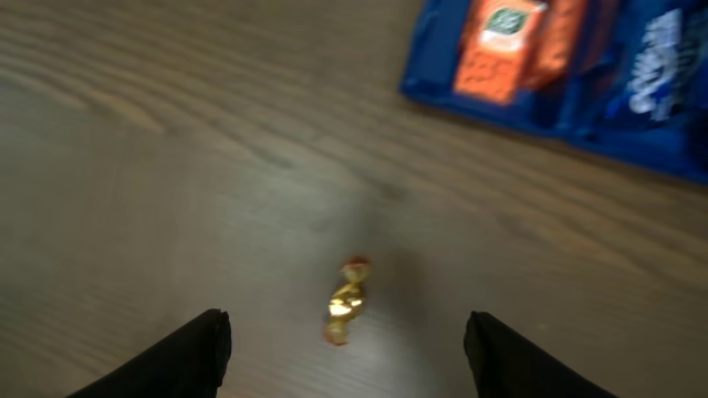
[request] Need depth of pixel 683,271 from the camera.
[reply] 23.7 cm
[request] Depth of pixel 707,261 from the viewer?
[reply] 23.7 cm
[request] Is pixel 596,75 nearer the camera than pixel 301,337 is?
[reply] Yes
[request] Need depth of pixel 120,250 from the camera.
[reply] 25.4 cm
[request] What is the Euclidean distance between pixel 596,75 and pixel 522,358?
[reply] 18.7 cm
